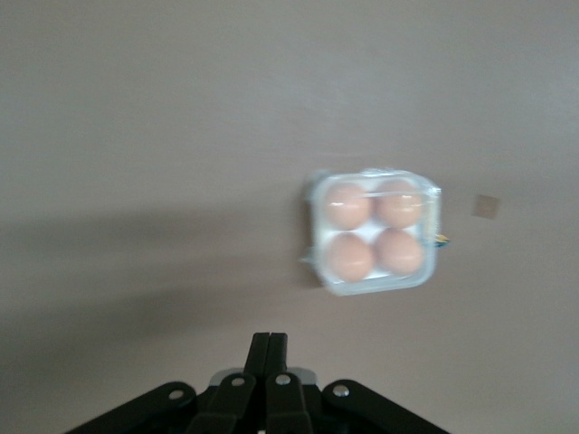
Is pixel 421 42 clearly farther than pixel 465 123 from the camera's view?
No

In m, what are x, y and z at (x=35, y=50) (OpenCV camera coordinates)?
(-0.195, -0.130, 0.264)

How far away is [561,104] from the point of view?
1.207 ft

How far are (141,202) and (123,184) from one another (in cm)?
2.0

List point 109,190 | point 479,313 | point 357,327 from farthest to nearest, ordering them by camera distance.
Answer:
point 479,313 → point 357,327 → point 109,190

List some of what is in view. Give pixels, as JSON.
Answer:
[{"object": "box", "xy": [373, 287]}]

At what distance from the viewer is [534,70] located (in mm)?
354

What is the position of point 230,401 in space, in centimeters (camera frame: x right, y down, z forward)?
(-1.9, 5.5, 10.5)

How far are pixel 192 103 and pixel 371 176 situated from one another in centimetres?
16.5

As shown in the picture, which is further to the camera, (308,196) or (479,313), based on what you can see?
(479,313)

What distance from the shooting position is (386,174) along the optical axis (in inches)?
12.53

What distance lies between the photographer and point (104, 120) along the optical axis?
0.282 m

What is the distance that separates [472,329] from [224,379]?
1.193ft

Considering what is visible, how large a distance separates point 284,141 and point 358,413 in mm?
252

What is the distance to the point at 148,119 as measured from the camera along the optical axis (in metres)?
0.289

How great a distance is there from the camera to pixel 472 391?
0.410 meters

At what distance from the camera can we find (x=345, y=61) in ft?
1.030

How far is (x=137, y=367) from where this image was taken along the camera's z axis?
322 mm
